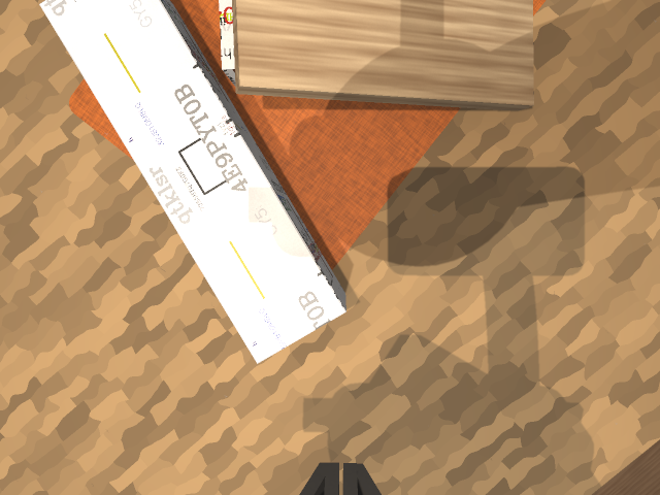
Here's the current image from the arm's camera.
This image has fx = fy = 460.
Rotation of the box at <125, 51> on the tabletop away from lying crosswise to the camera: 59 deg
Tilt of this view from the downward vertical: 3 deg
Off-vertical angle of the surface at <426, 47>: 69 deg
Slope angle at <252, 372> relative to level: 0 deg
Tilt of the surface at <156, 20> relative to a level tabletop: 0 deg
